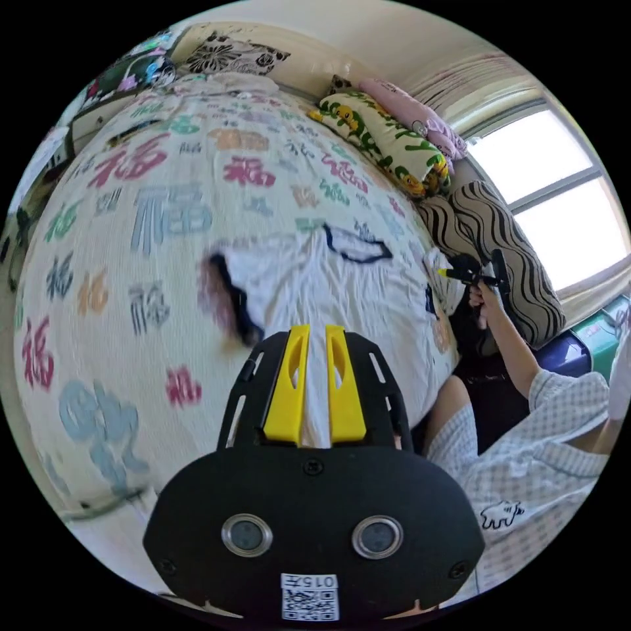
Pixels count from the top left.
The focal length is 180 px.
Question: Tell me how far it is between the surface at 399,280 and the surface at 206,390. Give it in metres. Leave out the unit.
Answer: 0.577

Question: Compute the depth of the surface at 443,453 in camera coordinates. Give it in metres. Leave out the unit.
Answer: 0.424

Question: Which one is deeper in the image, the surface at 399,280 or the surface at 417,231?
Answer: surface at 417,231

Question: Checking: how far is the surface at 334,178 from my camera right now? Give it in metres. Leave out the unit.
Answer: 0.527

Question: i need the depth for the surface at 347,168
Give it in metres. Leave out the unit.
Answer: 0.621

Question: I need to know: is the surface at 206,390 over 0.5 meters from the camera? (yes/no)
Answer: no

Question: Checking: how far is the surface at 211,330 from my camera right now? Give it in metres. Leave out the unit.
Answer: 0.244

